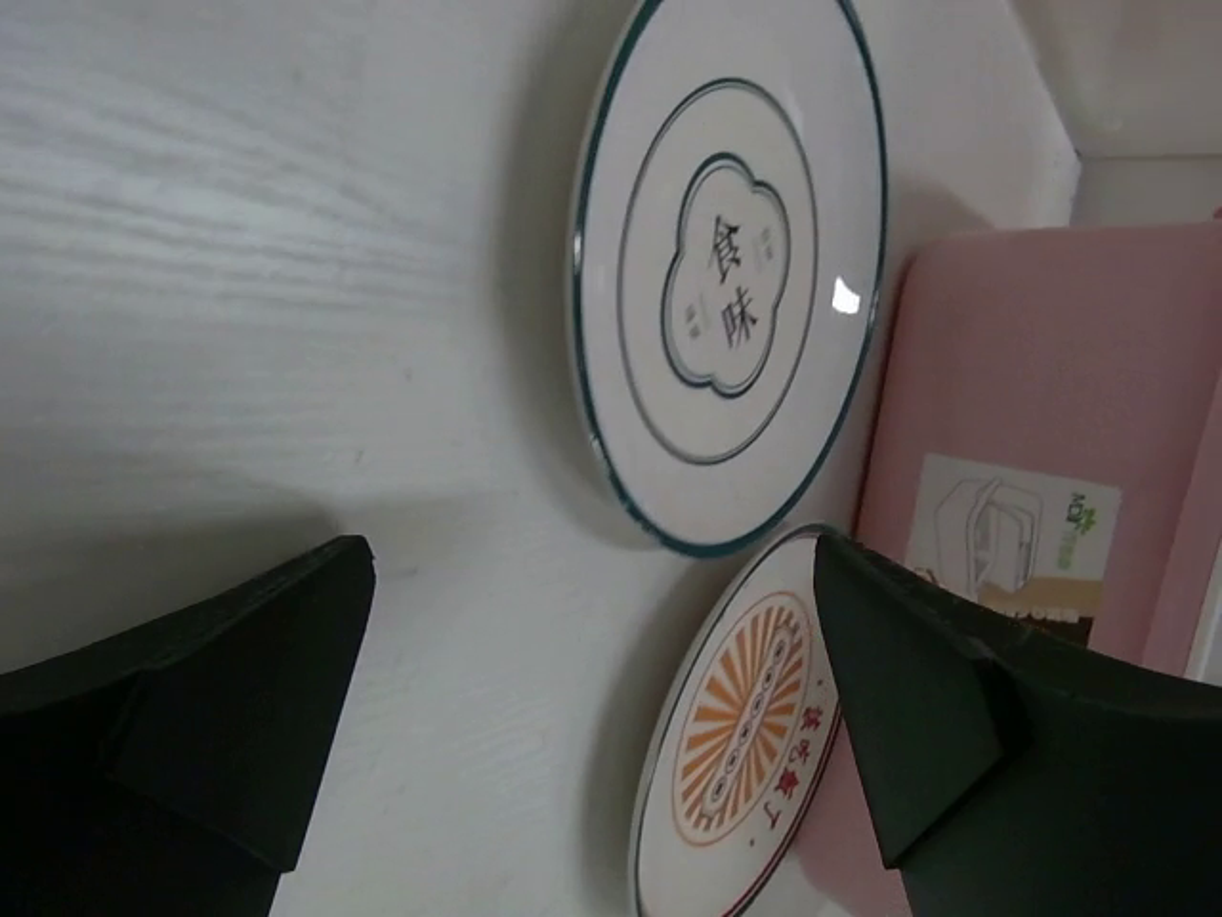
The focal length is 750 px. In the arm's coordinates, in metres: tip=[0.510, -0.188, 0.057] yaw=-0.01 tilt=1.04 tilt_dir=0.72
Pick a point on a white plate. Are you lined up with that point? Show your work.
White plate: at (732, 195)
Where the gripper would land, going straight down: (458, 511)
Gap right in the picture ~ 0.106 m
Gap up in the picture ~ 0.074 m
Picture right, in the arm's axes = (cos(yaw), sin(yaw)) = (cos(-0.01), sin(-0.01)) = (1.000, -0.010)
Picture up, in the arm's axes = (-sin(yaw), cos(yaw)) = (0.010, 1.000)
Move = gap right * picture right + gap up * picture up = 0.106 * (1.000, -0.010) + 0.074 * (0.010, 1.000) = (0.107, 0.073) m
New position = tip + move = (0.510, -0.188) + (0.107, 0.073) = (0.617, -0.115) m
Length of the move = sqrt(0.107**2 + 0.073**2) = 0.130 m
Lined up (within 0.02 m)? 0.130 >= 0.02, so no
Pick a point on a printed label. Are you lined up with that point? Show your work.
Printed label: at (1012, 539)
Where the gripper would land, going straight down: (458, 511)
Gap right in the picture ~ 0.239 m
Gap up in the picture ~ -0.063 m
Picture right, in the arm's axes = (cos(yaw), sin(yaw)) = (cos(-0.01), sin(-0.01)) = (1.000, -0.010)
Picture up, in the arm's axes = (-sin(yaw), cos(yaw)) = (0.010, 1.000)
Move = gap right * picture right + gap up * picture up = 0.239 * (1.000, -0.010) + (-0.063) * (0.010, 1.000) = (0.238, -0.065) m
New position = tip + move = (0.510, -0.188) + (0.238, -0.065) = (0.748, -0.253) m
Length of the move = sqrt(0.238**2 + (-0.065)**2) = 0.247 m
Lined up (within 0.02 m)? 0.247 >= 0.02, so no
